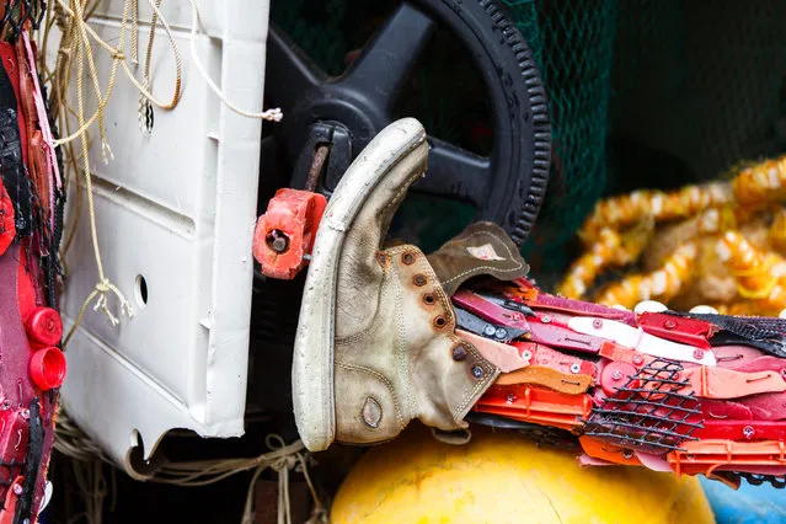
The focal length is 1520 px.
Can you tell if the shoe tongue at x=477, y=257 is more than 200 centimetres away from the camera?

No

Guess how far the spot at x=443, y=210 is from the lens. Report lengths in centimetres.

Maybe 170.4 centimetres.

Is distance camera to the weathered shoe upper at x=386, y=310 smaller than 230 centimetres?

Yes

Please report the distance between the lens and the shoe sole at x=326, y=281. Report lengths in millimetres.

Somewhere near 1212 millimetres.

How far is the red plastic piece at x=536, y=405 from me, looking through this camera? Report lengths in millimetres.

The depth is 1265 millimetres.

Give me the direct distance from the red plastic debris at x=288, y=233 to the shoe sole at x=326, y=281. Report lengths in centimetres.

4.9 centimetres or so.

